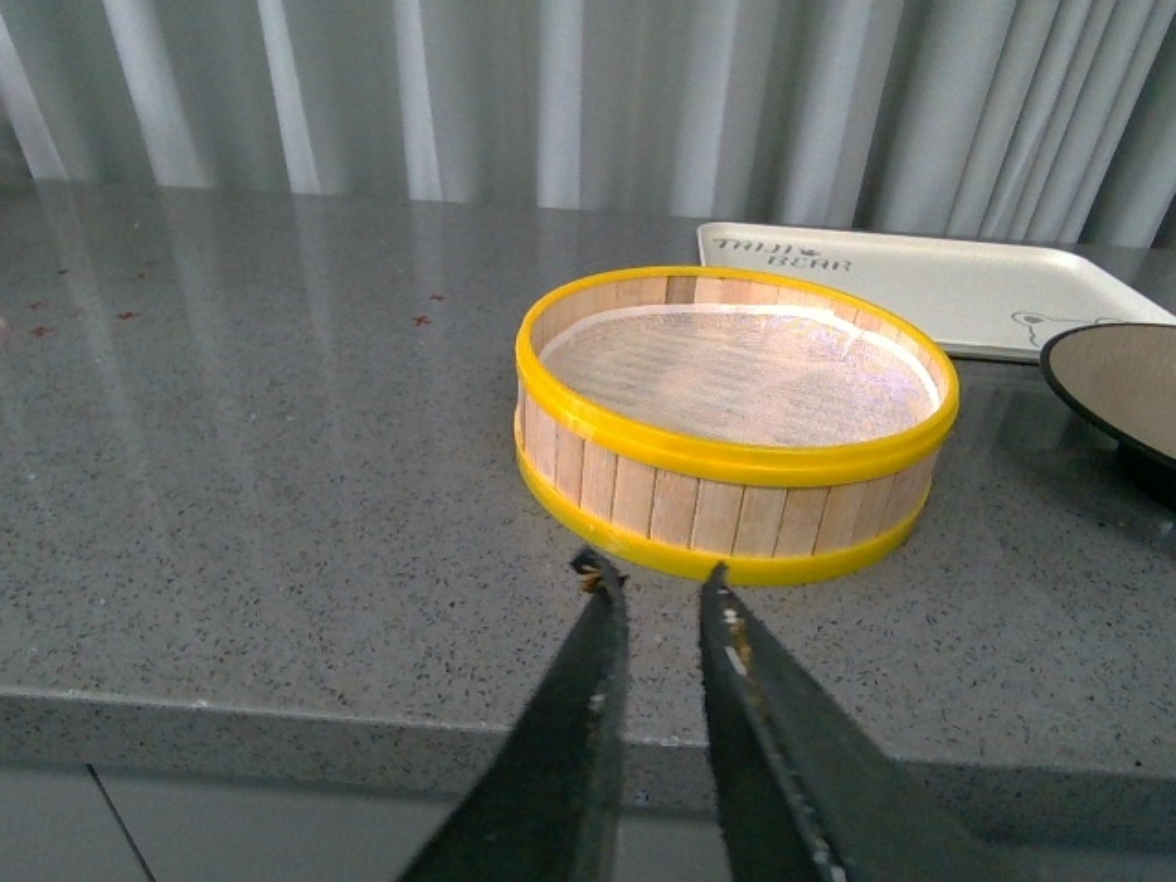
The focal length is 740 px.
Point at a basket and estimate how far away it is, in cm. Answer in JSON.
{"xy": [675, 500], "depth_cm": 29.8}
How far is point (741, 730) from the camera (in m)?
0.078
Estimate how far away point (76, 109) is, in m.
0.792
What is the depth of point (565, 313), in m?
0.418
